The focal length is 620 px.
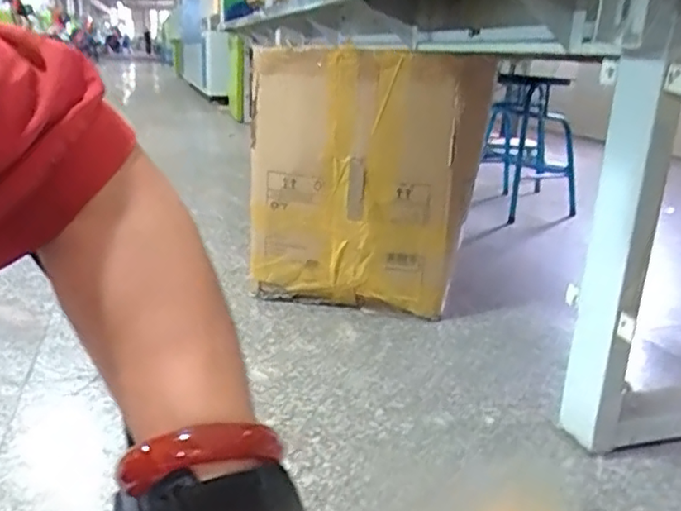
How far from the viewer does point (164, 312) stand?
27.1cm

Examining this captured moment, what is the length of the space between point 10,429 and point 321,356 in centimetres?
52.0

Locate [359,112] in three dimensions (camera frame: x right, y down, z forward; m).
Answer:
(0.037, -0.281, 1.225)

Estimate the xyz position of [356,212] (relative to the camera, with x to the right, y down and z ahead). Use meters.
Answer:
(0.033, -0.087, 1.271)

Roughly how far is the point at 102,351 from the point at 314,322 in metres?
1.06

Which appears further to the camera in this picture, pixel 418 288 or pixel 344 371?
pixel 418 288

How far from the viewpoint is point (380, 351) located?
1.20 metres

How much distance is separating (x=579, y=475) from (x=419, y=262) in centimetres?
49.4

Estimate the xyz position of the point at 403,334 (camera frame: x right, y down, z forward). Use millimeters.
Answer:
(130, 162, 1278)

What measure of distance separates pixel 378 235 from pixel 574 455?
0.55m

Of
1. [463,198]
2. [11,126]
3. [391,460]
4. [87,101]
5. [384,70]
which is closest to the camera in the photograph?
[11,126]

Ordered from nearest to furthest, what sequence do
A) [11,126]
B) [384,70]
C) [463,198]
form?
[11,126], [384,70], [463,198]

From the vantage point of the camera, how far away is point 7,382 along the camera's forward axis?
1.02 m

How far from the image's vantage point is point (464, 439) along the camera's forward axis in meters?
0.93

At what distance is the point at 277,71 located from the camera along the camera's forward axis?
4.136ft

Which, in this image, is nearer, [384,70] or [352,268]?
[384,70]

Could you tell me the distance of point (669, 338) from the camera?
4.360 feet

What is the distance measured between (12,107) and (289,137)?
1.06 meters

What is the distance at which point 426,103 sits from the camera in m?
1.18

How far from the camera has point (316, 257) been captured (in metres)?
1.38

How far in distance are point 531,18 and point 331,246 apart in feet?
1.92

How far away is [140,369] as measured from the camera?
10.18 inches

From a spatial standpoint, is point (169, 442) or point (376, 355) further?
point (376, 355)
